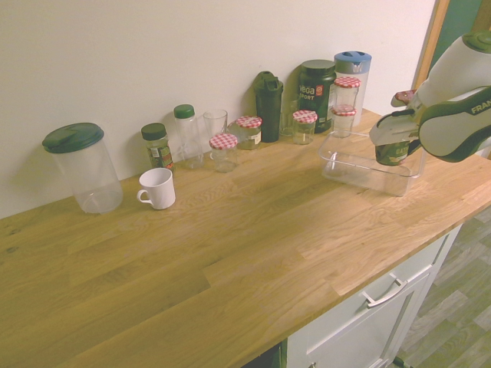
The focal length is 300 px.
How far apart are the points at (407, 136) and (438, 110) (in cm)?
20.8
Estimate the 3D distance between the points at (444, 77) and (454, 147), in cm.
14.0
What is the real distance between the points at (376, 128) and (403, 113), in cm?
6.1
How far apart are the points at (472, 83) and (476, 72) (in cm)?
2.1
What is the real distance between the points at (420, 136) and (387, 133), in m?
0.14
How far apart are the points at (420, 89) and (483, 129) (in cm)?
20.1
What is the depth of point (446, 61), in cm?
49.9
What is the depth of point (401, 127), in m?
0.62
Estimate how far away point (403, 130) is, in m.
0.64
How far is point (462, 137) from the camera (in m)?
0.44
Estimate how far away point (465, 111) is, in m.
0.42
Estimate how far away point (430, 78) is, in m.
0.54
